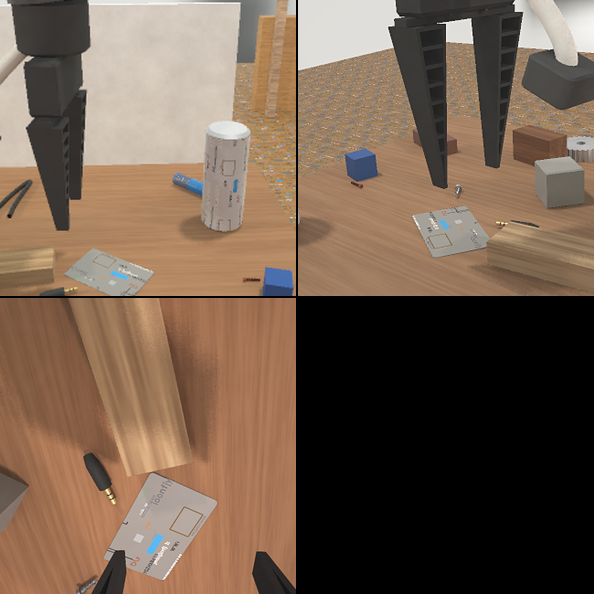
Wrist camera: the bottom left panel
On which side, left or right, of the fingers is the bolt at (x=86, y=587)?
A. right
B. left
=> B.
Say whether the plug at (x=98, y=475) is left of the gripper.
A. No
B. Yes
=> B.
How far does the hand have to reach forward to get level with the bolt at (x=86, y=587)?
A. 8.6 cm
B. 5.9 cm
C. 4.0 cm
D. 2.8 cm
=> B.
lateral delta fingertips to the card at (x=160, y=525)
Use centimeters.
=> 1.5 cm left.
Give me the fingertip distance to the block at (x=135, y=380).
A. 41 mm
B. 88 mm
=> B.
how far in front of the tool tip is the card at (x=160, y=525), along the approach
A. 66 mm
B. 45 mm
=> A.
